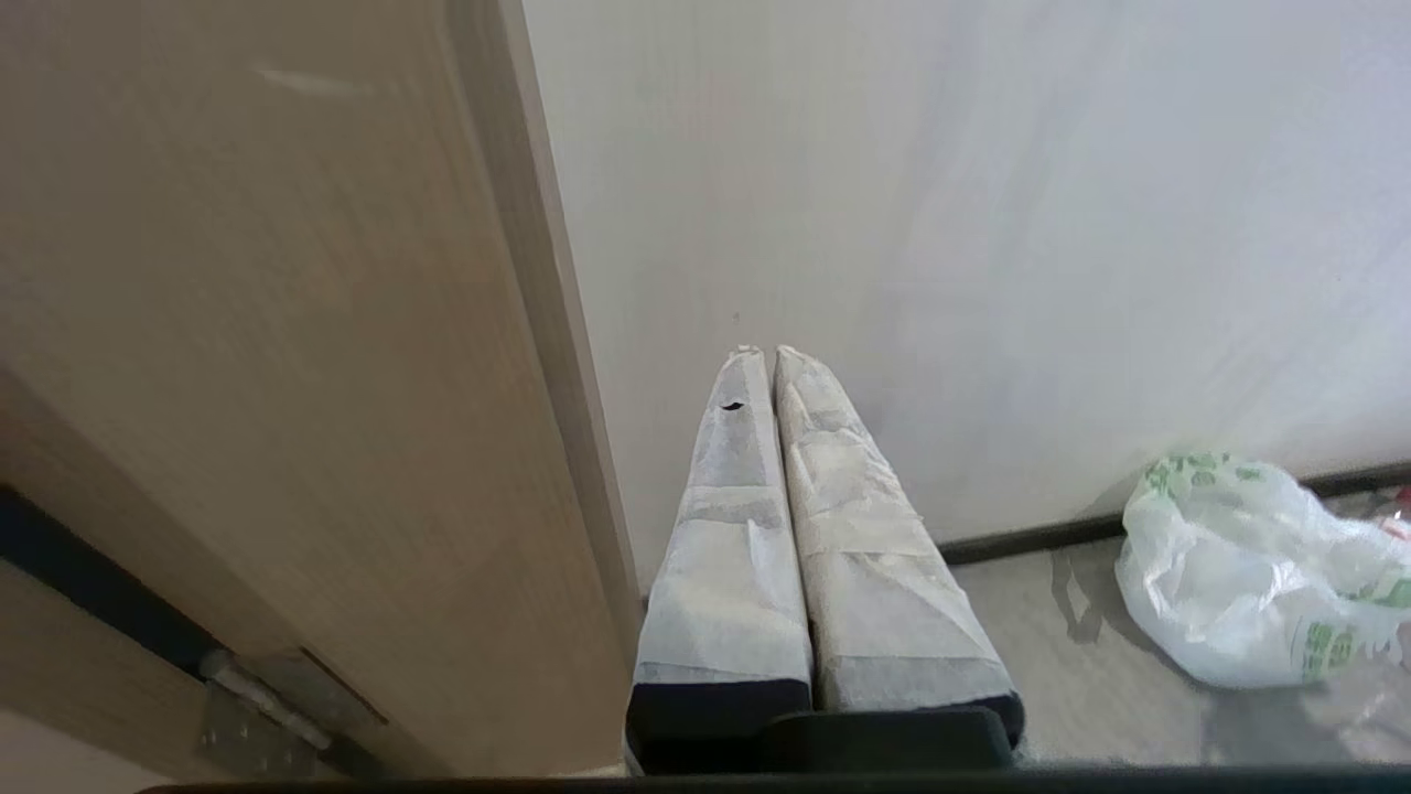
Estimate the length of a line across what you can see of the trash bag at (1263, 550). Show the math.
True span ≈ 22.2 cm
Edge pixels: (1263, 463), (1263, 686)
Apparent span = 686 - 463 = 223 px
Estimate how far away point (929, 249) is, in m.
0.493
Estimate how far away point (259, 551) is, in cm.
34.0
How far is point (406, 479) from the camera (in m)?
0.324
